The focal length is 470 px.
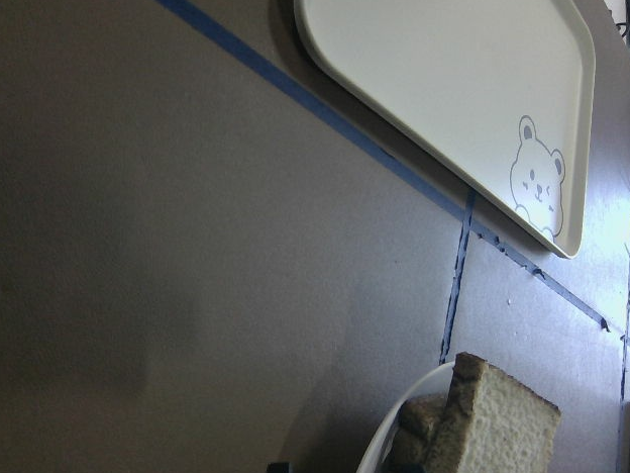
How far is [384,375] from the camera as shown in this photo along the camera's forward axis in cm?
27.8

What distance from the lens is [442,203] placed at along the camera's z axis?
328mm

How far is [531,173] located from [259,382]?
325 millimetres

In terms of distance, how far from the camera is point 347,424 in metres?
0.26

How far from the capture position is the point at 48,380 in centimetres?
16.3

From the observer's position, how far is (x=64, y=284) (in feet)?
0.55

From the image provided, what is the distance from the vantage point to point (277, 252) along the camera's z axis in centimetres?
23.0

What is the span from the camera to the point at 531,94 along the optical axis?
432 millimetres

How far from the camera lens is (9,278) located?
15.7 cm

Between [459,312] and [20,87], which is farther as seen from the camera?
[459,312]

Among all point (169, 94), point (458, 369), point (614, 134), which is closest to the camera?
point (169, 94)

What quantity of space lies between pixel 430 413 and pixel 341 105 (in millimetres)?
170

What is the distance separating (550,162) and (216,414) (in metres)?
0.40

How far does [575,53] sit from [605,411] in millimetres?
401

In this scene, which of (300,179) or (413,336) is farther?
(413,336)

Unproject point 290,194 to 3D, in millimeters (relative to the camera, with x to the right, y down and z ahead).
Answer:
(-13, -21, 238)

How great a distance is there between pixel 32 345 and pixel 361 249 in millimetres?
169

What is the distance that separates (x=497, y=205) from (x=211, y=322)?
0.827 ft

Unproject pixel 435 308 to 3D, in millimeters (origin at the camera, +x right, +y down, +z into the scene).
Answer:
(81, 49, 317)

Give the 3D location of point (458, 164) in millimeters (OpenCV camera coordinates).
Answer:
(97, -49, 317)

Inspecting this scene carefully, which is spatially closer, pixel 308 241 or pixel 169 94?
pixel 169 94

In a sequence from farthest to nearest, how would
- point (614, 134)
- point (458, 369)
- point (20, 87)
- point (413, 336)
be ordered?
point (614, 134)
point (413, 336)
point (458, 369)
point (20, 87)

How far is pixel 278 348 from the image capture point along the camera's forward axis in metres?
0.23
